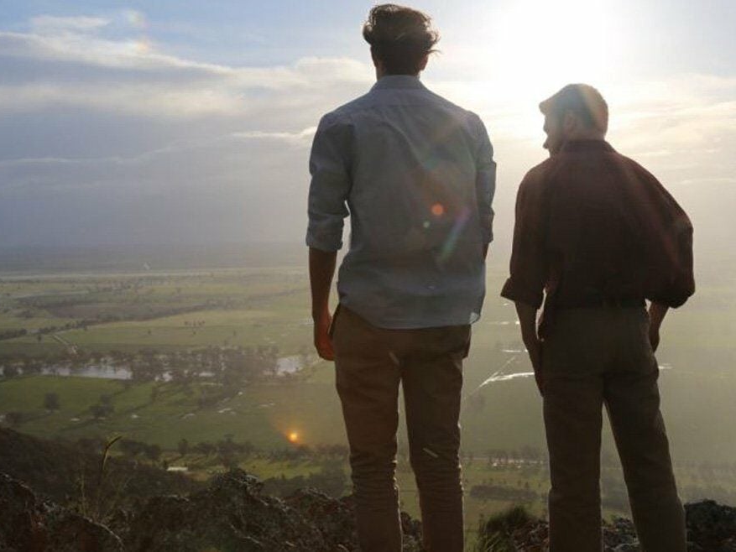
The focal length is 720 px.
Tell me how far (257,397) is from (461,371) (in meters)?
71.5

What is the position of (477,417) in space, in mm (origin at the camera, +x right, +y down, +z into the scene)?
(9279, 11991, 60675)

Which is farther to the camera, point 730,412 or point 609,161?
point 730,412

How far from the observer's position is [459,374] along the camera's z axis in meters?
3.27

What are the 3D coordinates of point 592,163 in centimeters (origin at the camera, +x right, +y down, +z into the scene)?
(106, -54, 337)

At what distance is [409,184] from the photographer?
10.3 ft

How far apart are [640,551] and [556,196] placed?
6.71 ft

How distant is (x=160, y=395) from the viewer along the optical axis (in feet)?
232

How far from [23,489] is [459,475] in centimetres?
201

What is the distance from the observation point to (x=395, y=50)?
3.27 m

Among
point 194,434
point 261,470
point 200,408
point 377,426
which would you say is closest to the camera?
point 377,426

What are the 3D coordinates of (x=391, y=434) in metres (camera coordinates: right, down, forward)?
(0.11, 0.72, 3.25)

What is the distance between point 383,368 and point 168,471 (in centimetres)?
756

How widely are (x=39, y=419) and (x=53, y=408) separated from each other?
178 inches

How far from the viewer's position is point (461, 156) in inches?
130

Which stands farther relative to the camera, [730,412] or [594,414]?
[730,412]

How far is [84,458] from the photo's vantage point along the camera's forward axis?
8428mm

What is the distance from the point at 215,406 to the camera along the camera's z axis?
6806 centimetres

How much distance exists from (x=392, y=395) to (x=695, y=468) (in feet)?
180

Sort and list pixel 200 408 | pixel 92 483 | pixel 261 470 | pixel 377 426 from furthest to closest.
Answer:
pixel 200 408 > pixel 261 470 > pixel 92 483 > pixel 377 426

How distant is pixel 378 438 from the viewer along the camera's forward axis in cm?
319

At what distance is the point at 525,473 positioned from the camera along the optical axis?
40888 mm

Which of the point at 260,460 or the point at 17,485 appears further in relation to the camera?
the point at 260,460
